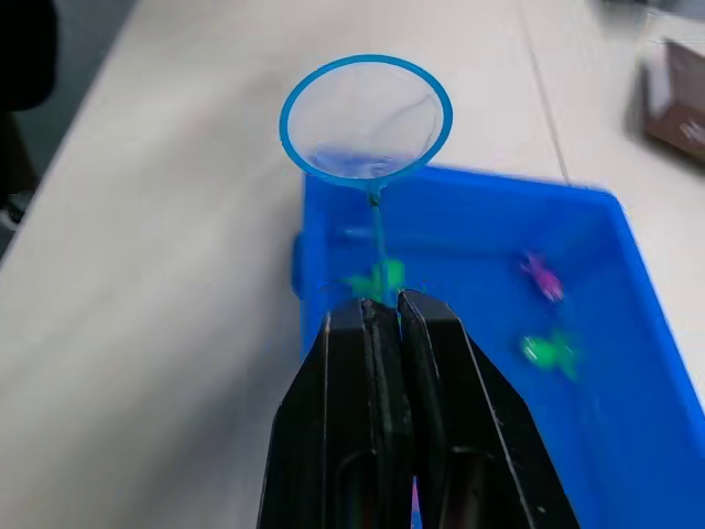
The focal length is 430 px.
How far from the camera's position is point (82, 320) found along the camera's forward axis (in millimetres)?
223

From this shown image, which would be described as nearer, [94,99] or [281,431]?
[281,431]

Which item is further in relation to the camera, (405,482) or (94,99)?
(94,99)

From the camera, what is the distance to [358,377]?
0.065 m

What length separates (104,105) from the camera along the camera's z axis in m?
0.304

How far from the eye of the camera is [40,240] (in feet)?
0.791

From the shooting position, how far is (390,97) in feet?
0.594

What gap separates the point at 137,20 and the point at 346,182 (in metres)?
0.323

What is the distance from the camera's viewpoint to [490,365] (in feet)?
0.225

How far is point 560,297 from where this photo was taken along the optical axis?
0.278 m

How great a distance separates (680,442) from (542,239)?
13.2cm

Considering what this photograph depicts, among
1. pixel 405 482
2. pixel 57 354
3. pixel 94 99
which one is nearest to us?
pixel 405 482

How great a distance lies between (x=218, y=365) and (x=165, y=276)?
0.201 feet

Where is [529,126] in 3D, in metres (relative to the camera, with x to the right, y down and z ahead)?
(0.165, -0.126, 0.400)

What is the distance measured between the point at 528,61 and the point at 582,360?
342 mm

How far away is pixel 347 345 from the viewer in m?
0.070

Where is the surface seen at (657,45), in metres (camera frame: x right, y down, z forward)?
(0.377, -0.267, 0.527)
